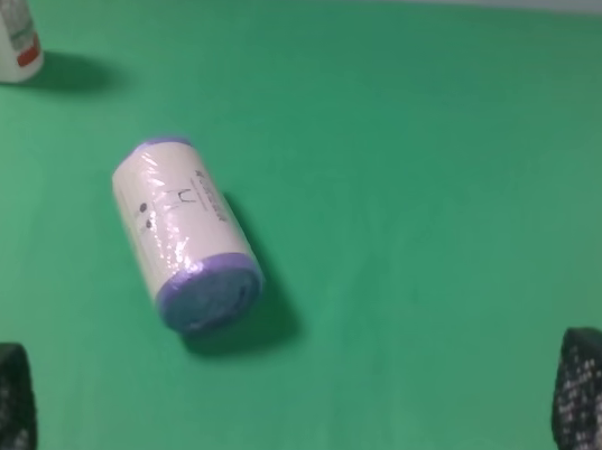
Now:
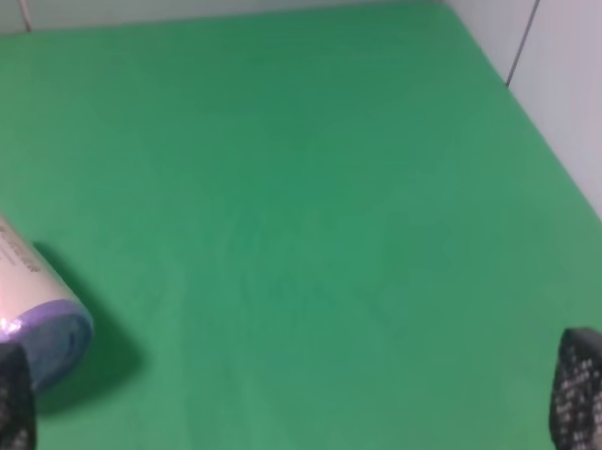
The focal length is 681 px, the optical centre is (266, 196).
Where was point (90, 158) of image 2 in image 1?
[289, 123]
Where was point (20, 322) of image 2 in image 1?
[202, 265]
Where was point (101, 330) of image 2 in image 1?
[267, 290]
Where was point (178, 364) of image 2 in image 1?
[334, 343]
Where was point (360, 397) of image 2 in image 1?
[515, 431]
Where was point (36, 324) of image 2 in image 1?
[215, 270]
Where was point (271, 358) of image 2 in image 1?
[428, 364]
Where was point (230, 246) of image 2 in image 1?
[408, 240]
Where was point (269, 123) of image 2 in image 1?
[475, 123]
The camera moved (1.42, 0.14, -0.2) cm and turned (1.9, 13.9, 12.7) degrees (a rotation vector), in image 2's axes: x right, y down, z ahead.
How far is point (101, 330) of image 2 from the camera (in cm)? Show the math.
Same point in image 1: (267, 290)
Lens distortion: small
Without the rotation = (267, 290) rotated by (-1.9, -13.9, -12.7) degrees = (124, 332)
Disparity in x = 124 - 101 = 23 px
Pixels from centre = 124 - 266 = -142 px
Depth = (focal length · move right - pixels from centre · move ahead) / disparity = (681 · 1.42 - (-142) · (-0.2)) / 23 = (967.02 - 28.4) / 23 = 938.62 / 23 = 40.8 cm
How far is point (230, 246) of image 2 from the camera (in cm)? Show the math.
Same point in image 1: (408, 240)
Lens distortion: small
Without the rotation = (408, 240) rotated by (-1.9, -13.9, -12.7) degrees = (251, 248)
Disparity in x = 251 - 230 = 21 px
Pixels from centre = 251 - 266 = -15 px
Depth = (focal length · move right - pixels from centre · move ahead) / disparity = (681 · 1.42 - (-15) · (-0.2)) / 21 = (967.02 - 3) / 21 = 964.02 / 21 = 45.9 cm
